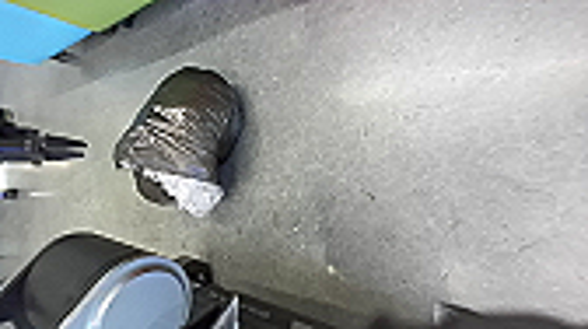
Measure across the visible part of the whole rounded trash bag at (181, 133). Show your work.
Physical size: about 36.1 cm
Edges: (159, 200), (202, 70)
Size in pixels = sqrt((202 - 159)^2 + (200 - 70)^2) = 137 px
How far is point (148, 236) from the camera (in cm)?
102.6
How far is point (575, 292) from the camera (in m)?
0.45
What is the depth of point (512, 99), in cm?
50.2
